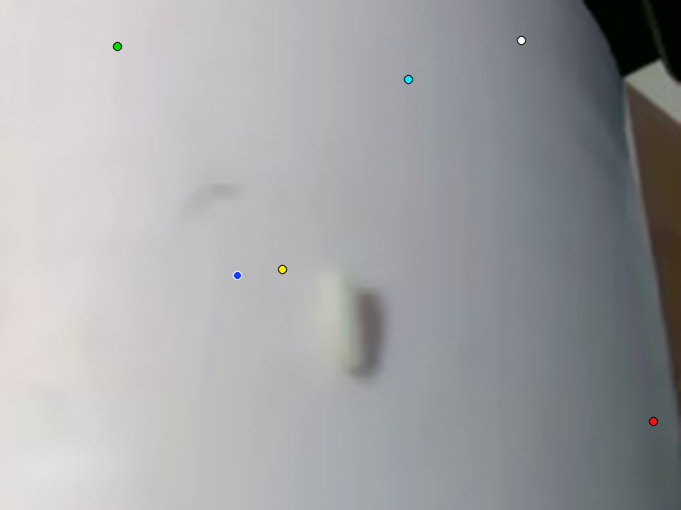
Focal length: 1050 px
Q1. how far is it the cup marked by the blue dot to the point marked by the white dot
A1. Approximately 3.3 cm

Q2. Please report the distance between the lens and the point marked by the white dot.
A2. Approximately 8.2 cm

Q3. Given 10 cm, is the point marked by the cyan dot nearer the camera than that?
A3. Yes

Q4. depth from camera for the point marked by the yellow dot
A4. Approximately 6.3 cm

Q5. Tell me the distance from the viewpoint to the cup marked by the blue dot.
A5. Approximately 6.2 cm

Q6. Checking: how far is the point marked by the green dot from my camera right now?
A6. Approximately 7.1 cm

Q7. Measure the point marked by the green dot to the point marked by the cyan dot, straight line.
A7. Approximately 2.0 cm

